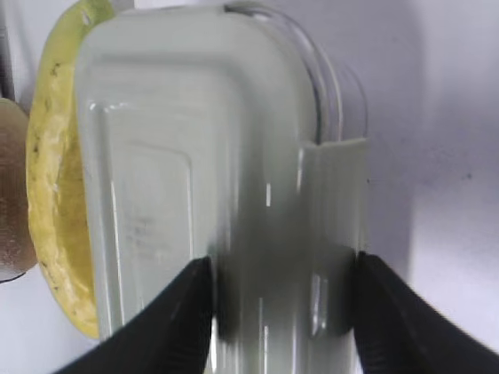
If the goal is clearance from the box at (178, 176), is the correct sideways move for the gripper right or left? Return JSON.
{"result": "right"}
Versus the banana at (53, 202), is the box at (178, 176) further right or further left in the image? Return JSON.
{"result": "right"}
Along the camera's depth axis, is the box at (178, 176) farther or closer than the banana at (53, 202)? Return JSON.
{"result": "closer"}
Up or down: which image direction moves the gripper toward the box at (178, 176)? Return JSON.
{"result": "up"}
